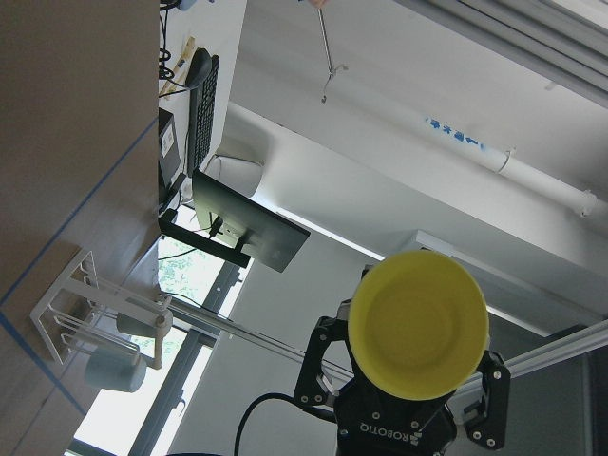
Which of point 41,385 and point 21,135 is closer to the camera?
point 21,135

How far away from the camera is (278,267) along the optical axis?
1442 mm

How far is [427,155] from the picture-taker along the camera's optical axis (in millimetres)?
2544

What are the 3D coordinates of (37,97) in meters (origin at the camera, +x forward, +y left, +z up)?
(0.452, 0.274, 0.137)

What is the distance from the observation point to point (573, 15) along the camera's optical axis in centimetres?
44.3

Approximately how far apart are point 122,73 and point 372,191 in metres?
2.079

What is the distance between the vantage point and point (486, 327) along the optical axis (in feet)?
0.951

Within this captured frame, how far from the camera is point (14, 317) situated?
1.976 feet

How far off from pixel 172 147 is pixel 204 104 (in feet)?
1.031

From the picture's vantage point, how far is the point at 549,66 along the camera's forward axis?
476 mm

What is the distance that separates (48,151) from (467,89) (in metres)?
2.607

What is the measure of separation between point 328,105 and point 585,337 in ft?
6.408

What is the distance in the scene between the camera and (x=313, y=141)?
7.869 ft

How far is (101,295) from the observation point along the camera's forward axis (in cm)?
69.2

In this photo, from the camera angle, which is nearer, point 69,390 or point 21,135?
point 21,135

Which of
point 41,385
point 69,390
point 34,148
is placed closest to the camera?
point 34,148

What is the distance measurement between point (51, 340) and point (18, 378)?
0.075 m

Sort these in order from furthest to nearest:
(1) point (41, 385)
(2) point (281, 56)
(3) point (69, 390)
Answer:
(2) point (281, 56) → (3) point (69, 390) → (1) point (41, 385)

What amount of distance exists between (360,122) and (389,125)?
175 millimetres

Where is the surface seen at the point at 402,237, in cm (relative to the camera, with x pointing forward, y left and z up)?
(283.8, -62.8, -4.7)

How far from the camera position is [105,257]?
2.755ft

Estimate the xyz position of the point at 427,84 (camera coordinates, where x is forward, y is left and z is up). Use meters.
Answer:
(2.709, -0.751, 0.899)

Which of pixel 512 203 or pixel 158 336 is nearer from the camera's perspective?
pixel 158 336
